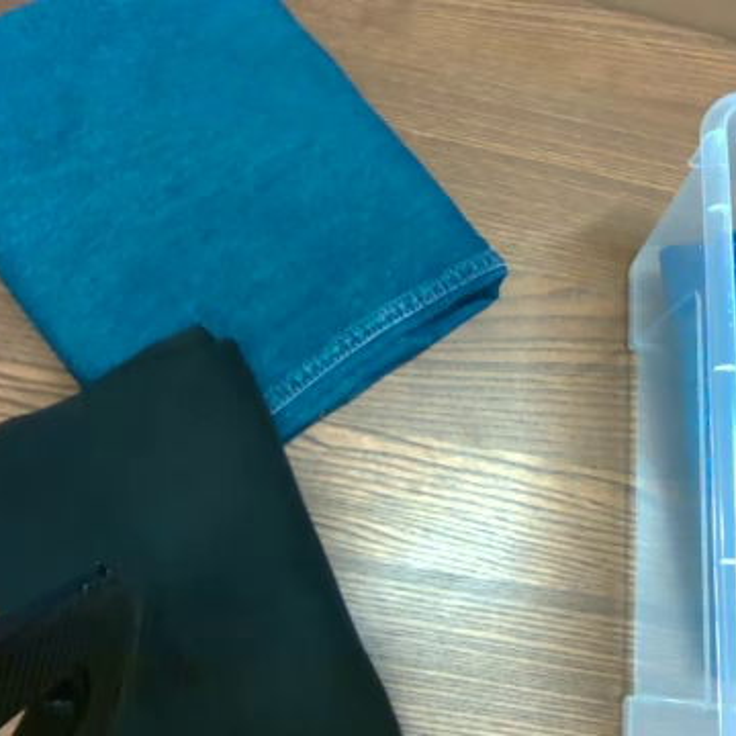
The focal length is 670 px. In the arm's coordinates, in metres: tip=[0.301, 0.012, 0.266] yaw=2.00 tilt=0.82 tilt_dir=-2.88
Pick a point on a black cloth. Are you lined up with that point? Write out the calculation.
Black cloth: at (133, 481)
Going straight down, the gripper lands at: (354, 609)
Offset right in the image: about -0.099 m
Offset up in the image: about 0.050 m
Image right, in the arm's axes = (cos(yaw), sin(yaw)) = (cos(2.00), sin(2.00)) = (-0.416, 0.909)
Image up, in the arm's axes = (-sin(yaw), cos(yaw)) = (-0.909, -0.416)
Move = offset right * image right + offset up * image up = -0.099 * (-0.416, 0.909) + 0.050 * (-0.909, -0.416) = (-0.004, -0.111) m
Goal = tip + move = (0.301, 0.012) + (-0.004, -0.111) = (0.297, -0.099) m
Distance to move = sqrt((-0.004)^2 + (-0.111)^2) = 0.111 m
Lined up (within 0.02 m)? 0.111 >= 0.02, so no
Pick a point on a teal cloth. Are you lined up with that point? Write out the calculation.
Teal cloth: at (185, 185)
Going straight down, the gripper lands at: (354, 609)
Offset right in the image: about -0.107 m
Offset up in the image: about 0.214 m
Image right, in the arm's axes = (cos(yaw), sin(yaw)) = (cos(2.00), sin(2.00)) = (-0.416, 0.909)
Image up, in the arm's axes = (-sin(yaw), cos(yaw)) = (-0.909, -0.416)
Move = offset right * image right + offset up * image up = -0.107 * (-0.416, 0.909) + 0.214 * (-0.909, -0.416) = (-0.150, -0.186) m
Goal = tip + move = (0.301, 0.012) + (-0.150, -0.186) = (0.151, -0.174) m
Distance to move = sqrt((-0.150)^2 + (-0.186)^2) = 0.239 m
Lined up (within 0.02 m)? 0.239 >= 0.02, so no
